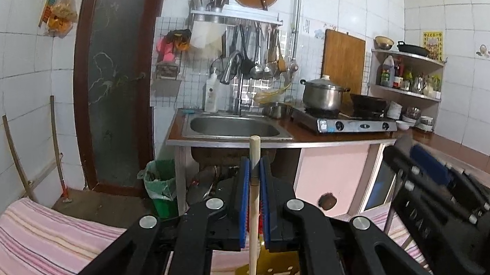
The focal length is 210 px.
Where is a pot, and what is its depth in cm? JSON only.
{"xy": [322, 94], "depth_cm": 116.3}
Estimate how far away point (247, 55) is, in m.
1.31
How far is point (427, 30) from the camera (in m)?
1.47
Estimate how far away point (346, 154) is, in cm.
114.4
